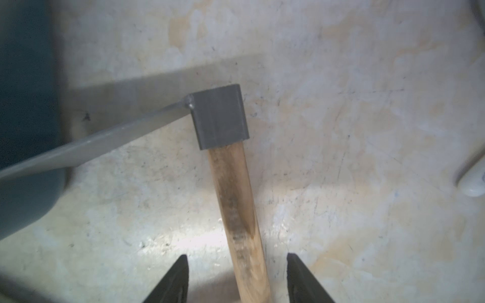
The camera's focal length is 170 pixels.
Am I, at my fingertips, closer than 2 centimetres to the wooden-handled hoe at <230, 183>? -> No.
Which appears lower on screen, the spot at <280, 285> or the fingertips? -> The spot at <280, 285>.
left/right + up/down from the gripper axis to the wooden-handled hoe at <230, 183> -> 0.6 centimetres left; 2.8 centimetres up.
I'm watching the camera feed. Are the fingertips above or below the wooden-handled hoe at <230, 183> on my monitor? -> Below.
